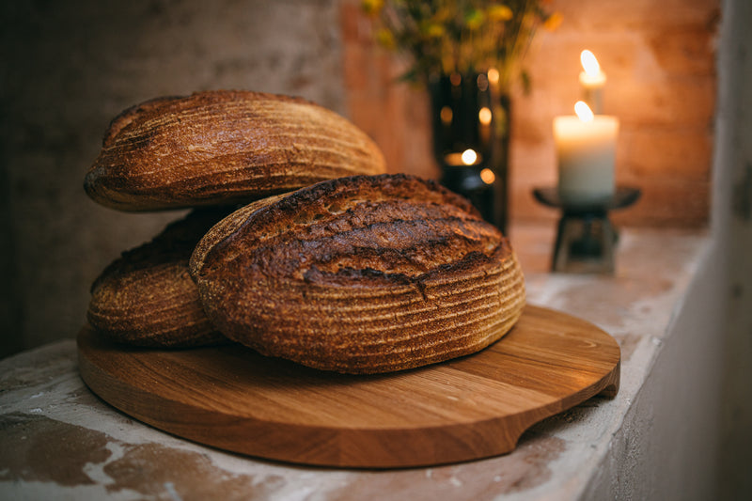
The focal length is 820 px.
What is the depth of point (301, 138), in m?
0.69
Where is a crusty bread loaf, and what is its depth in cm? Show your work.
Location: (359, 276)
Opposite edges: (190, 268), (523, 279)
Size in pixels = √((523 − 190)² + (279 − 268)²) = 333 px
Real size ≈ 25.0 cm
Distance from the camera = focal length × real size / size in pixels = 820 × 25.0 / 333 = 61.6 cm
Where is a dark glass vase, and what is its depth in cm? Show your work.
Location: (477, 135)
Opposite edges: (457, 73), (502, 231)
Size in pixels = √((502 − 457)² + (231 − 73)²) = 164 px
Real size ≈ 20.5 cm
Distance from the camera = focal length × real size / size in pixels = 820 × 20.5 / 164 = 102.5 cm
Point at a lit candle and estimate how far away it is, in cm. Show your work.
Location: (586, 155)
Opposite edges: (584, 102), (586, 202)
Size in pixels = √((586 − 584)² + (202 − 102)²) = 100 px
Real size ≈ 11.6 cm
Distance from the camera = focal length × real size / size in pixels = 820 × 11.6 / 100 = 95.1 cm
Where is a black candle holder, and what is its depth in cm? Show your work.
Location: (586, 230)
Opposite edges: (567, 272), (618, 186)
Size in pixels = √((618 − 567)² + (272 − 186)²) = 100 px
Real size ≈ 11.8 cm
Distance from the camera = focal length × real size / size in pixels = 820 × 11.8 / 100 = 96.8 cm
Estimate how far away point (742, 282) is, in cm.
122.6
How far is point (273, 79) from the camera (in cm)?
112.2
